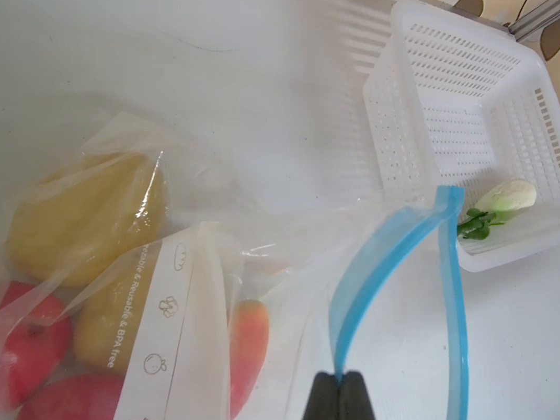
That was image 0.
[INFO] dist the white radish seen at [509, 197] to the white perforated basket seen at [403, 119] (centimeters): 22.8
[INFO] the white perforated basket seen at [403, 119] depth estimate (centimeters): 33.5
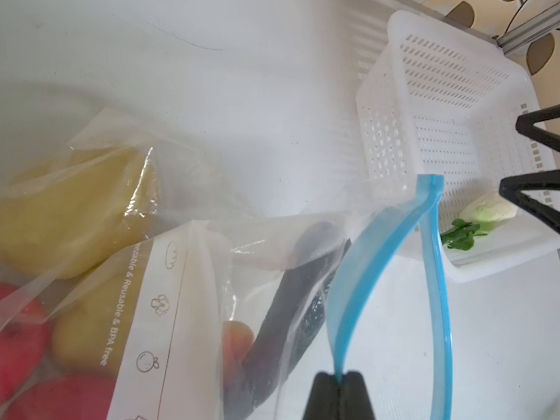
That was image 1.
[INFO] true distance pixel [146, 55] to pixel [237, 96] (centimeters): 8.0
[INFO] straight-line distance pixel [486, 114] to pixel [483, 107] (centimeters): 1.2
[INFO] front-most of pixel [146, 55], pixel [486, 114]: pixel [146, 55]
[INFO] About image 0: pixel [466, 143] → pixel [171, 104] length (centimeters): 42.1
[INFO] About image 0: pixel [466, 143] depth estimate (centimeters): 49.9
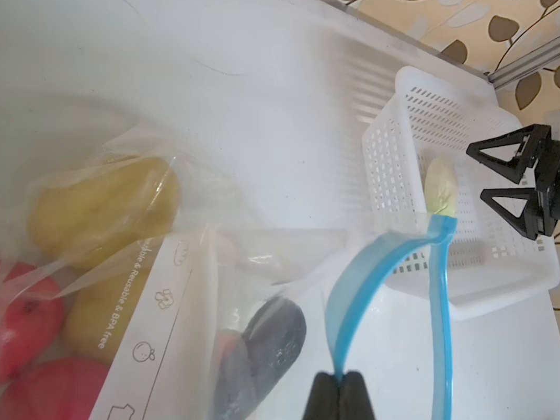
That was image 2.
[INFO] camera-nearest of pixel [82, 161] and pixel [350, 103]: pixel [82, 161]
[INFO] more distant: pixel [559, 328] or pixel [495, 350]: pixel [559, 328]
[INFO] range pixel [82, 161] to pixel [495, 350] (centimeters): 59.6
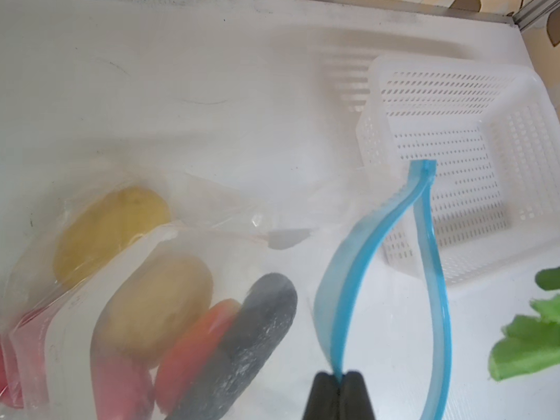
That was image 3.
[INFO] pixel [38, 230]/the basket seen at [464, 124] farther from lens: basket seen at [464, 124]
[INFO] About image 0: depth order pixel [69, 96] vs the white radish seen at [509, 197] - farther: white radish seen at [509, 197]
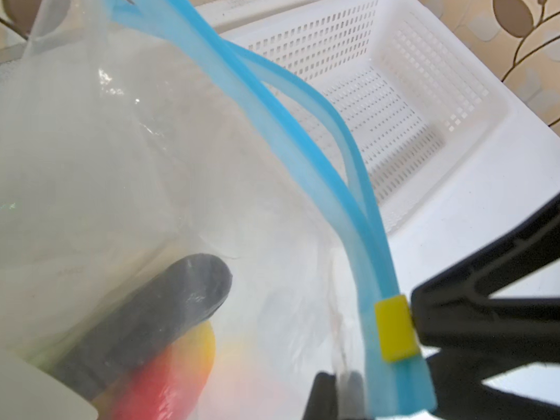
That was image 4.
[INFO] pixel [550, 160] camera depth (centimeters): 55.9
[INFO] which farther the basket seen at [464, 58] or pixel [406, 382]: basket seen at [464, 58]
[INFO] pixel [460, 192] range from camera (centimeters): 47.7
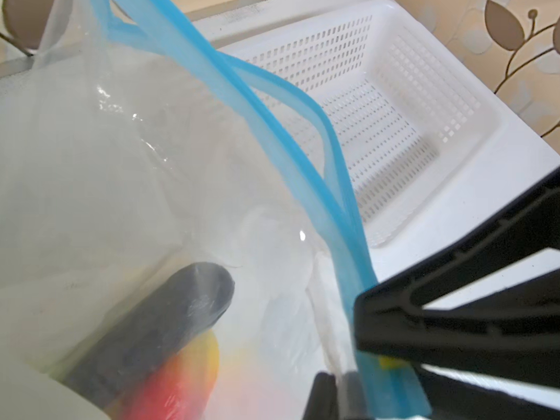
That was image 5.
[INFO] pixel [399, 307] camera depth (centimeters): 8.6
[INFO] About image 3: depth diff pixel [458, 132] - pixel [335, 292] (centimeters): 43.3
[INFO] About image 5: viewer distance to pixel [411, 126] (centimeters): 53.3
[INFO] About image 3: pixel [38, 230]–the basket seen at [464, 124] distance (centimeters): 57.0
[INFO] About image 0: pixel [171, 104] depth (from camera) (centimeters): 31.7
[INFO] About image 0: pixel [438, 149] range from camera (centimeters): 46.6
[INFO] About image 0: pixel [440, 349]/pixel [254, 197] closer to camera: pixel [254, 197]
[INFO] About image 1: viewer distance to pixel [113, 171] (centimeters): 24.2
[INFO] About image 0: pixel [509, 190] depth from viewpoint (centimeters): 44.3
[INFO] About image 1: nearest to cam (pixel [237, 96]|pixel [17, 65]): pixel [17, 65]
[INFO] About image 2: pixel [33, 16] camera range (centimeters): 29.3
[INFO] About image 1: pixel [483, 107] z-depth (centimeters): 53.0
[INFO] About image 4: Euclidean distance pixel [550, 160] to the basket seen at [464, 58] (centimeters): 28.0
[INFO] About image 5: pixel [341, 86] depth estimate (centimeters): 53.3
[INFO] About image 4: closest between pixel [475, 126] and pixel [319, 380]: pixel [319, 380]
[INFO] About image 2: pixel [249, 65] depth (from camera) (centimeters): 38.9
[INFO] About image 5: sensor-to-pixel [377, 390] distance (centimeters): 8.2
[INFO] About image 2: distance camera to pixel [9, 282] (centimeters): 22.8
